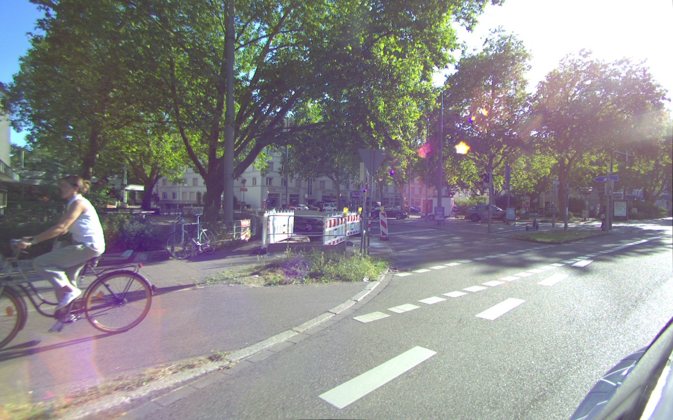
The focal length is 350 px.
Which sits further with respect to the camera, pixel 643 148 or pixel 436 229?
pixel 643 148

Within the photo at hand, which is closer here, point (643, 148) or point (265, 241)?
point (265, 241)

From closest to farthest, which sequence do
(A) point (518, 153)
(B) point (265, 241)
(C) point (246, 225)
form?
(B) point (265, 241)
(C) point (246, 225)
(A) point (518, 153)

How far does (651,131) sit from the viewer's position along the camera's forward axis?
34.5m

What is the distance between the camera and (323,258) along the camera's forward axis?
27.8 ft

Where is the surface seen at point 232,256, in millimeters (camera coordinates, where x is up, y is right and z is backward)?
(-1233, -2539, -8898)

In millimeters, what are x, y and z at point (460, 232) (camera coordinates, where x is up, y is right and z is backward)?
(-1347, 6746, -18285)

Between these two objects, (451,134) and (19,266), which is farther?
(451,134)

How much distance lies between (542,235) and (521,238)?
100cm

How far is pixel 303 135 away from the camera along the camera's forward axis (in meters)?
25.6

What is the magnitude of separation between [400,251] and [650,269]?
611cm

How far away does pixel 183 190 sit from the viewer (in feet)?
260

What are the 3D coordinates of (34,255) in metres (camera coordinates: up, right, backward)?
(-0.48, -2.97, -3.47)

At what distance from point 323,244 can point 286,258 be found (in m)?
3.06

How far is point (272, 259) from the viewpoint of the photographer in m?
7.74

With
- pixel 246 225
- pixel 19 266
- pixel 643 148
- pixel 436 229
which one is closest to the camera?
pixel 19 266

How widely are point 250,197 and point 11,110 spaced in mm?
42845

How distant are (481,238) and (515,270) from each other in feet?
25.7

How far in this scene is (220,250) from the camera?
10.1m

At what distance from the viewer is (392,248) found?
12.0 metres

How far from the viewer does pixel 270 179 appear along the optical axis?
235ft

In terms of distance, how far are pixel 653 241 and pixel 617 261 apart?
25.2 feet

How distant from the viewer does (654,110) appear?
1433 inches
